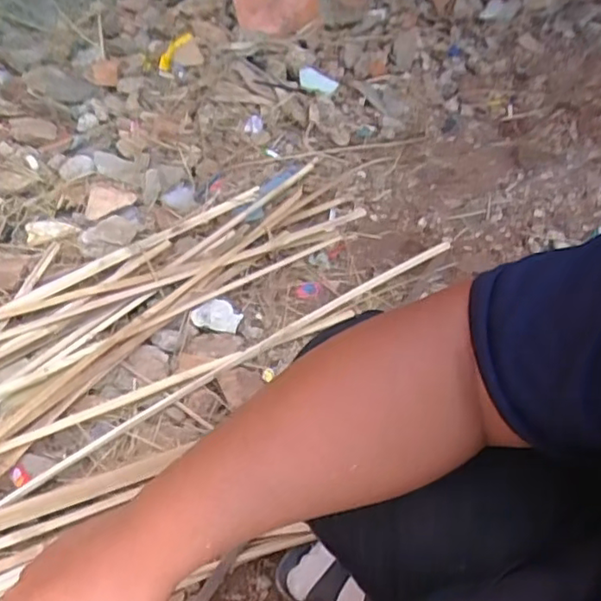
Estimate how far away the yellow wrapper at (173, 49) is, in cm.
147.7
